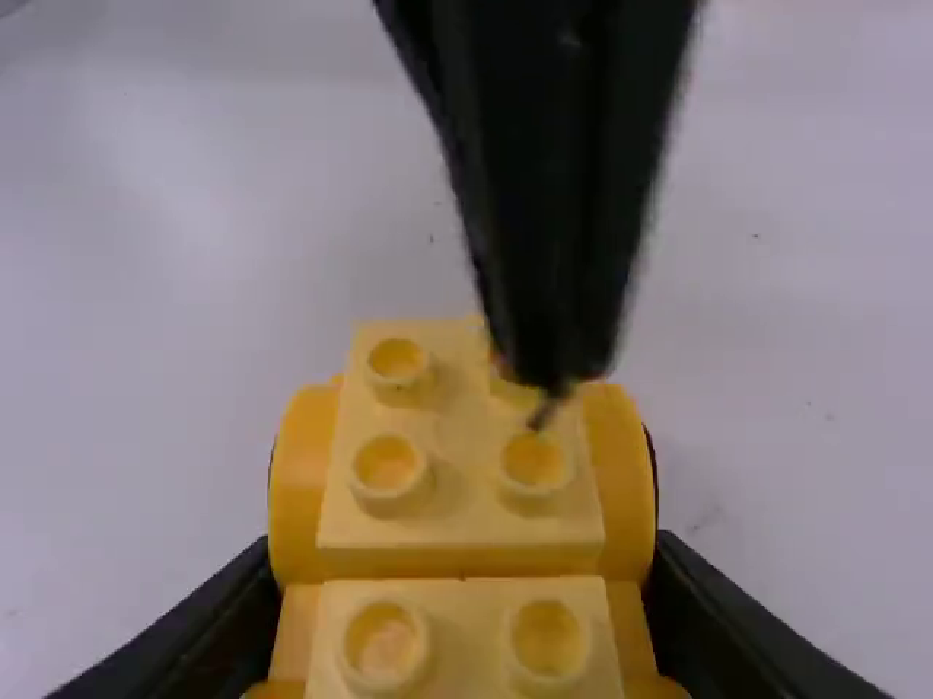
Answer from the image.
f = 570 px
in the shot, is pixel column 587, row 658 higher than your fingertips No.
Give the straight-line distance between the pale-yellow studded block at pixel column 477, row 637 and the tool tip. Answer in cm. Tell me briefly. About 3.4 centimetres.
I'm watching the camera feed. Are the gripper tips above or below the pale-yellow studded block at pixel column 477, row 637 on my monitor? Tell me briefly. In the shot, the gripper tips are above the pale-yellow studded block at pixel column 477, row 637.
